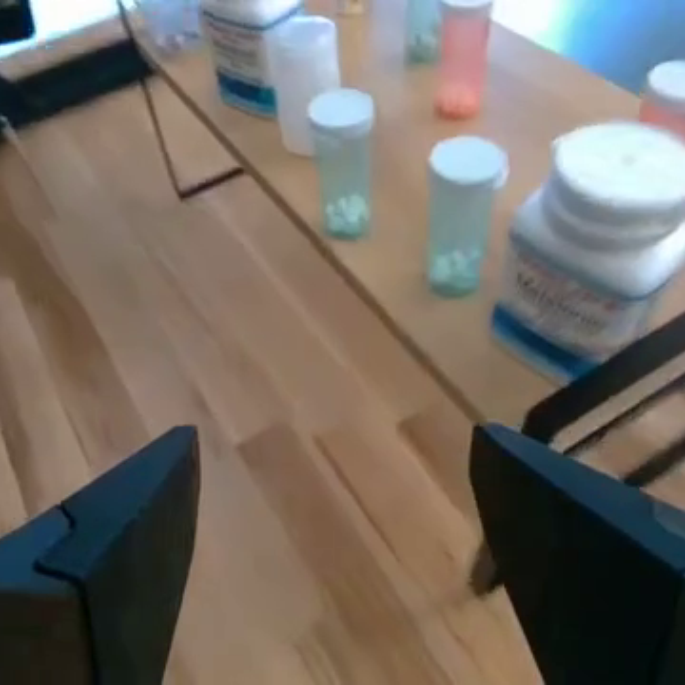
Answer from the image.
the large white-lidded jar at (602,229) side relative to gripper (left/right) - Right
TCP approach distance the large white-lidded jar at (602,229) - 0.08 metres
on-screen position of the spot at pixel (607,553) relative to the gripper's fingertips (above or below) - Below
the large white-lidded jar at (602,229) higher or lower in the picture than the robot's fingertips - Higher
